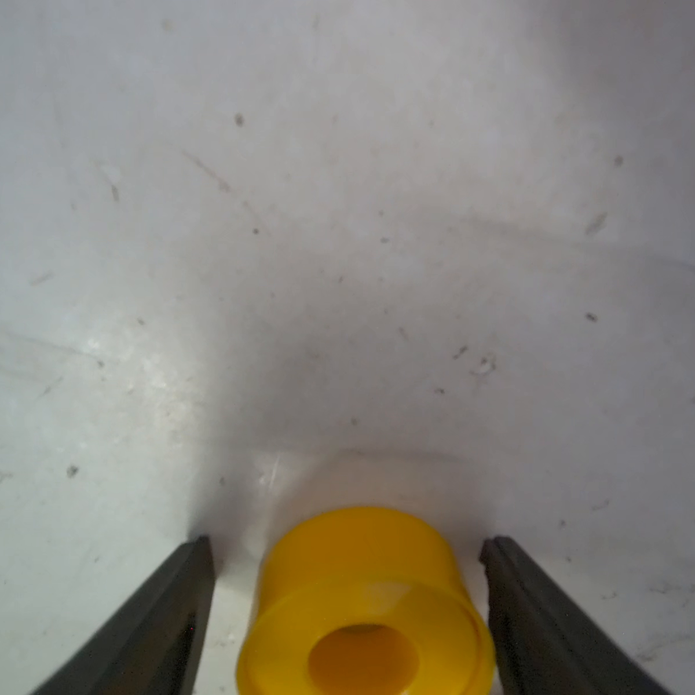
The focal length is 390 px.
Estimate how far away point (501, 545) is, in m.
0.090
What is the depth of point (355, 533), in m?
0.086
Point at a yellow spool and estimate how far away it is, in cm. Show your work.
Location: (380, 602)
Edges: (258, 601), (469, 601)
Size in the image = 469 − 258 = 211 px
True size ≈ 4.4 cm
Depth = focal length × true size / size in the image = 390 × 4.4 / 211 = 8.1 cm
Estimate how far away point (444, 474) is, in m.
0.090
